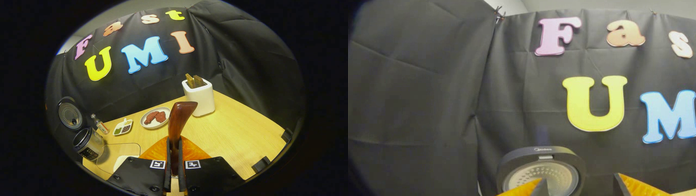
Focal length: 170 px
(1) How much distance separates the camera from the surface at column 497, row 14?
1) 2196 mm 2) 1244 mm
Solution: 2
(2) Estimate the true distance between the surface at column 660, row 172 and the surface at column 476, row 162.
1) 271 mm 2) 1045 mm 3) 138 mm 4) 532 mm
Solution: 2
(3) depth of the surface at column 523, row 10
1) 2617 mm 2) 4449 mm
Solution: 1
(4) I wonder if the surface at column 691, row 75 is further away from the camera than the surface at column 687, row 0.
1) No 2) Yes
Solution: 1
